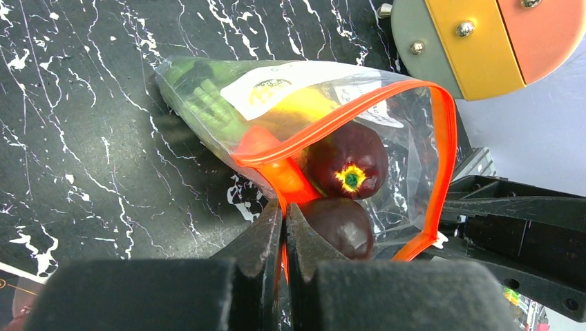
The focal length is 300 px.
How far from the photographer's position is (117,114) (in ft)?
0.987

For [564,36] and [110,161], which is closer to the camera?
[110,161]

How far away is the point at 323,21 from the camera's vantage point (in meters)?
0.454

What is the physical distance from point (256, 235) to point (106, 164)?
0.261m

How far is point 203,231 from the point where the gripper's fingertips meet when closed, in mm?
219

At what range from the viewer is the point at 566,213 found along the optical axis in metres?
0.203

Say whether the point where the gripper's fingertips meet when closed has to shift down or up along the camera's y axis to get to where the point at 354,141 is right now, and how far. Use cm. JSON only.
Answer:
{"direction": "up", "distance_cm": 3.6}

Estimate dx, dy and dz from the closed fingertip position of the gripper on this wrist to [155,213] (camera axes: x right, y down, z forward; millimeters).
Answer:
(-137, 29, 165)

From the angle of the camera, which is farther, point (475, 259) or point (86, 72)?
point (86, 72)

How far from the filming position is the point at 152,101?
1.045 ft

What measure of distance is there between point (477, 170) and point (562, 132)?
6.46 inches

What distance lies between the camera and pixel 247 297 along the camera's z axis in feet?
0.155

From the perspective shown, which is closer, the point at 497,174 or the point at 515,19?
the point at 515,19

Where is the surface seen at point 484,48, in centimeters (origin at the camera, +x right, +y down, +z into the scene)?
(27.5, -16.8, 41.3)

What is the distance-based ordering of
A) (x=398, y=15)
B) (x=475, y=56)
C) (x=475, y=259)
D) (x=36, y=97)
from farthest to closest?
(x=398, y=15) > (x=475, y=56) > (x=36, y=97) > (x=475, y=259)

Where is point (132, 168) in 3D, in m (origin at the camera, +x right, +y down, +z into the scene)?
(-0.159, 0.000, 0.305)

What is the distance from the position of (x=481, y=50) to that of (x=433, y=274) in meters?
0.495

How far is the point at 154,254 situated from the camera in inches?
12.24

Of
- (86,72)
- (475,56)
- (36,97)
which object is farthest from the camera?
(475,56)

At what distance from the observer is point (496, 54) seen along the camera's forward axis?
1.337 feet

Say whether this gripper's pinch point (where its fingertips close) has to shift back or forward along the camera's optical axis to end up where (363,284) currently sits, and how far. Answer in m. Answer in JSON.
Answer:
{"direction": "back", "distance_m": 0.117}

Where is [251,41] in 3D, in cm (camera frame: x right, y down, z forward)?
(-4.6, -16.6, 38.7)

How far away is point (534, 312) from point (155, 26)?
1011 millimetres

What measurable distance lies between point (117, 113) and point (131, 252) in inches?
5.60

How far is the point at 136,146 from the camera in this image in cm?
30.8

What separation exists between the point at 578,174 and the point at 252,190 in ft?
2.163

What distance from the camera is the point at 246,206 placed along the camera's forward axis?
1.211 feet
